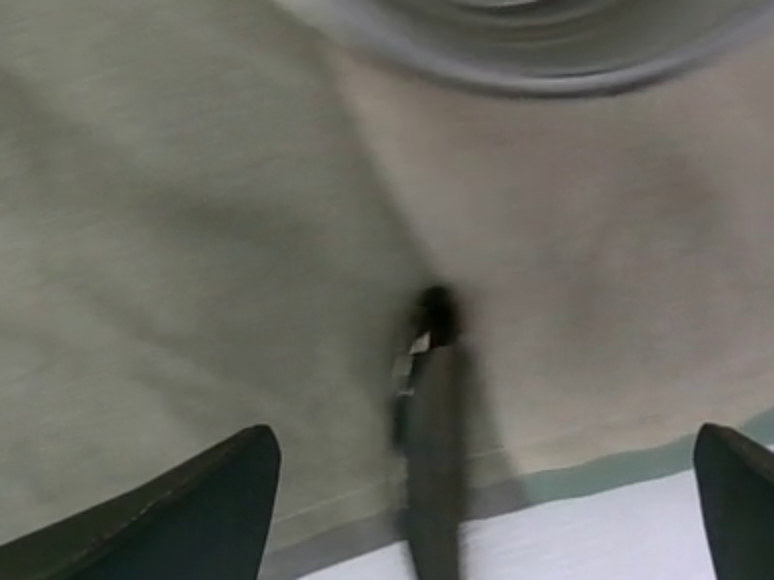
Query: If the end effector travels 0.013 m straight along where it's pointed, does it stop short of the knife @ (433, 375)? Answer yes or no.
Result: Yes.
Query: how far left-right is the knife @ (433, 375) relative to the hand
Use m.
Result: 0.012 m to the left.
